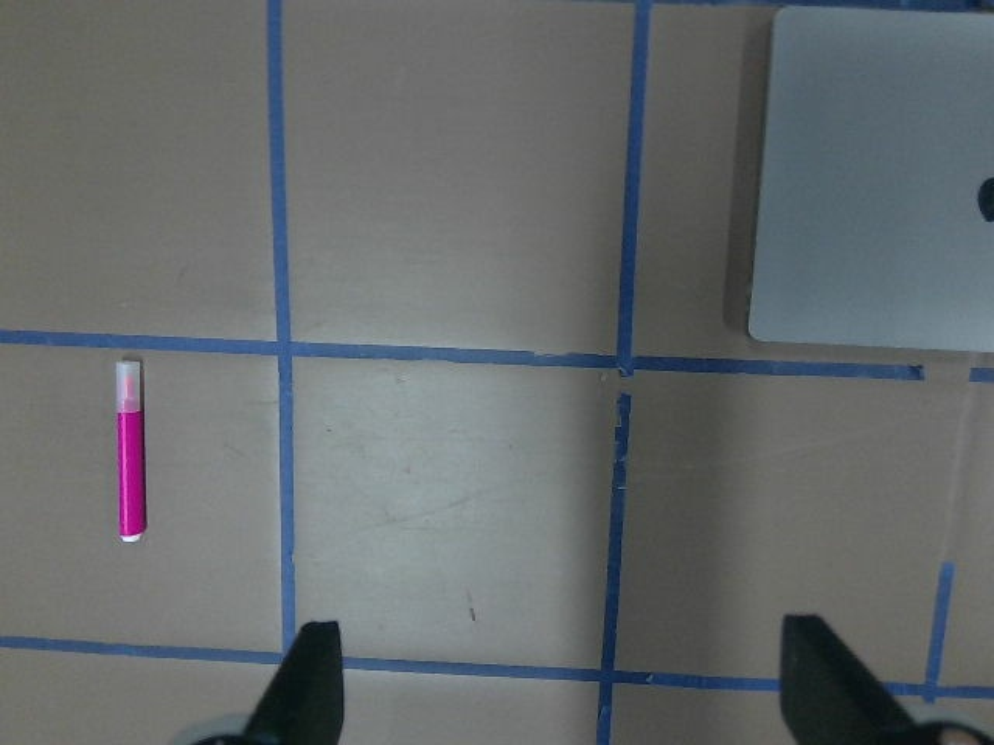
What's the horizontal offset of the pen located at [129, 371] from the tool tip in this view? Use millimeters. 278 mm left
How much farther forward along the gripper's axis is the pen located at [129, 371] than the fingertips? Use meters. Approx. 0.352 m
